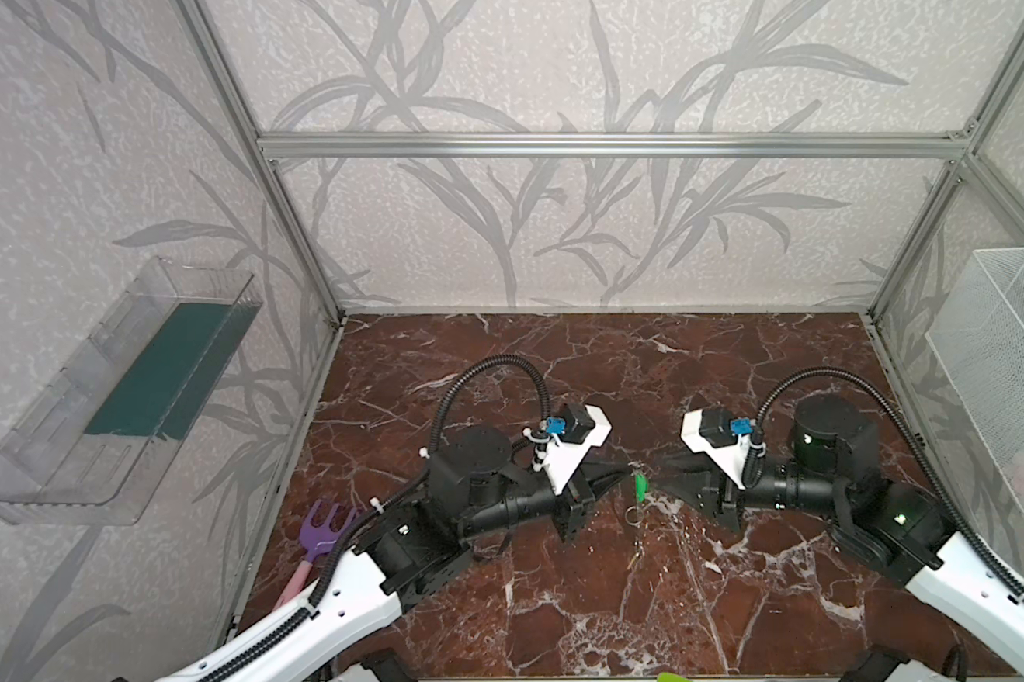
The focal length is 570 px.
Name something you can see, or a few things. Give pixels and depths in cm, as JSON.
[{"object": "purple toy rake", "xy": [315, 541], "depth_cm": 90.0}]
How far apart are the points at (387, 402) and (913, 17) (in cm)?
106.4
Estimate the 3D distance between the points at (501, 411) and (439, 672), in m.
0.444
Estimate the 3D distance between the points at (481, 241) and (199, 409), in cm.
61.0
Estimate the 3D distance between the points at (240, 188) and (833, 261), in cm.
112.6
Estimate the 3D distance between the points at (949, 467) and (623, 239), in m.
0.750
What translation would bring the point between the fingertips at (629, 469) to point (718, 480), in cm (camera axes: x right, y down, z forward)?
8.6, 0.0, -6.6
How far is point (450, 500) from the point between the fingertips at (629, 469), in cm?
22.5
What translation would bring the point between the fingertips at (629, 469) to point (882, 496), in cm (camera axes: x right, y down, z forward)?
22.6, 0.3, -11.9
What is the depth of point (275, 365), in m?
1.065
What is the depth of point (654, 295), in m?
1.257
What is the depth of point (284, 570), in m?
0.884
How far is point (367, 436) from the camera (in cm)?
104.4
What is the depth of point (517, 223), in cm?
111.2
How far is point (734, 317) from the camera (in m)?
1.246
